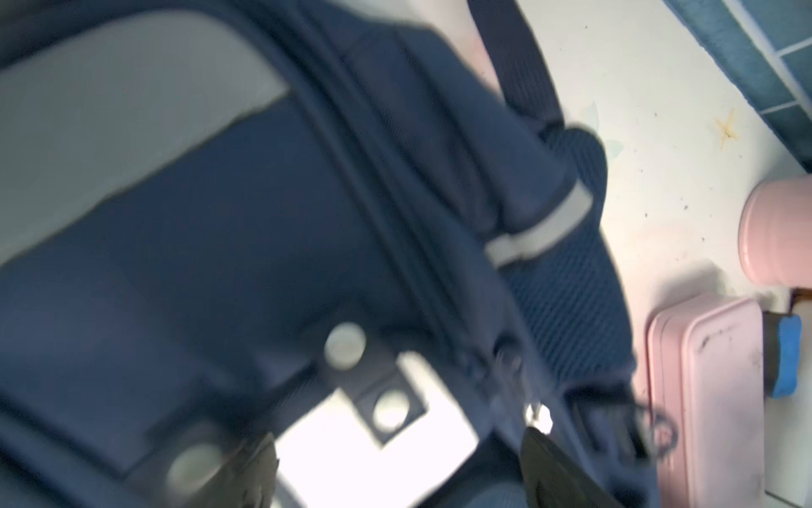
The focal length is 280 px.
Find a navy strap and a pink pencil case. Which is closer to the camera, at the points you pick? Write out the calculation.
Navy strap: pixel (506, 34), depth: about 16.0 cm
Pink pencil case: pixel (706, 343), depth: about 19.4 cm
Compare the depths: 16.0 < 19.4
Closer to the camera: navy strap
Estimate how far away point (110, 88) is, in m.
0.11
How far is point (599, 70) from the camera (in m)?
0.19
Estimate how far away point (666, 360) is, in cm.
20.1
